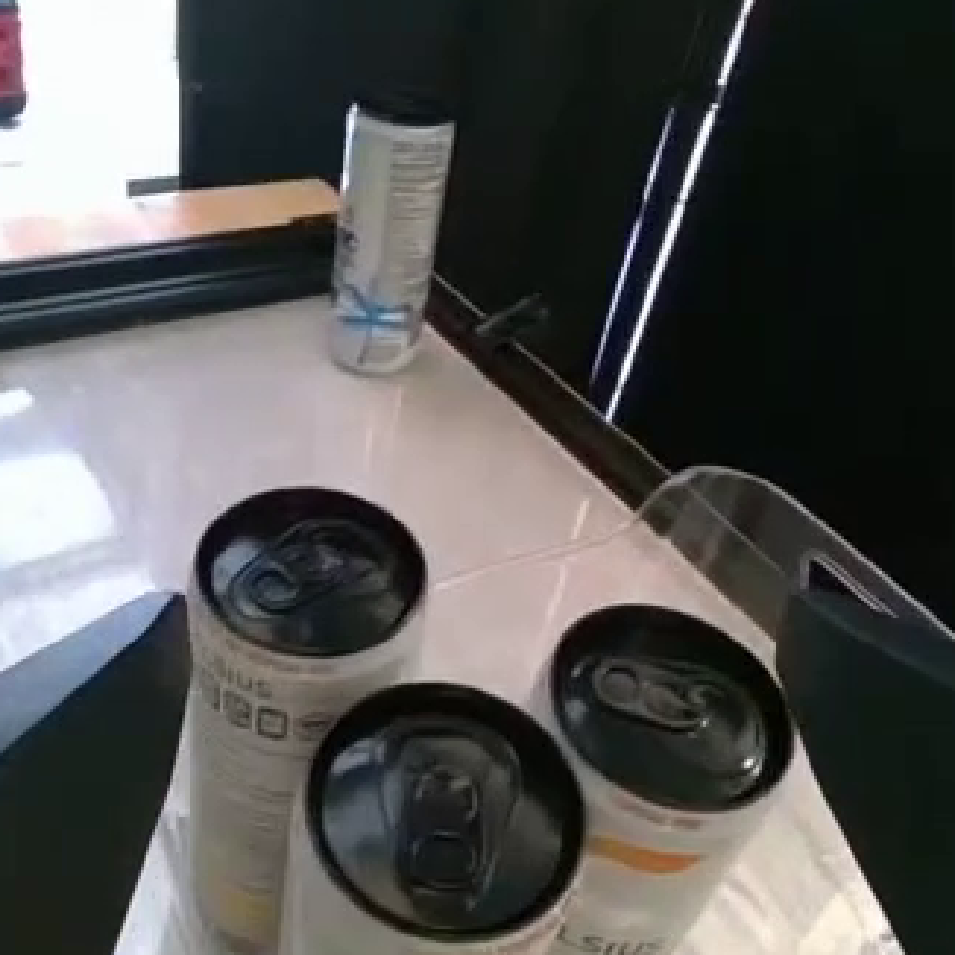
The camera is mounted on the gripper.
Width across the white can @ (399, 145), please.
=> 0.055 metres.
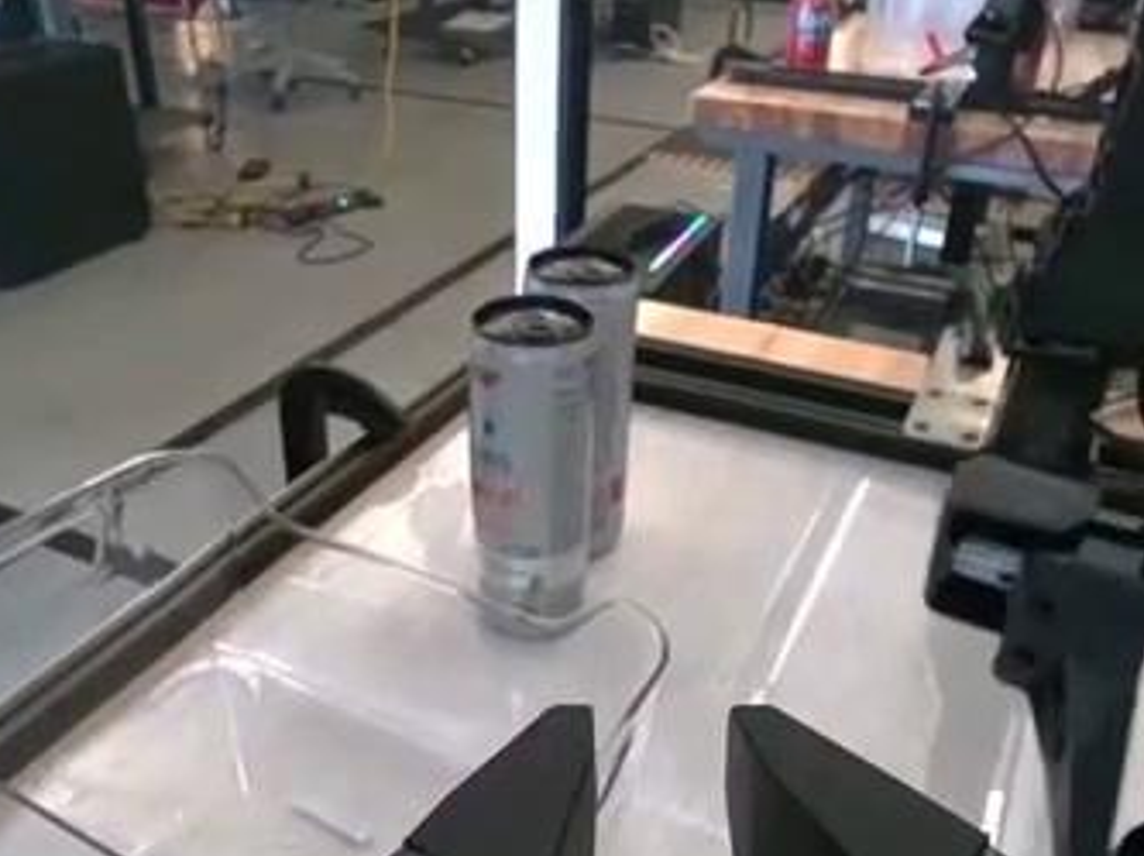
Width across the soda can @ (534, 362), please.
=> 0.054 metres.
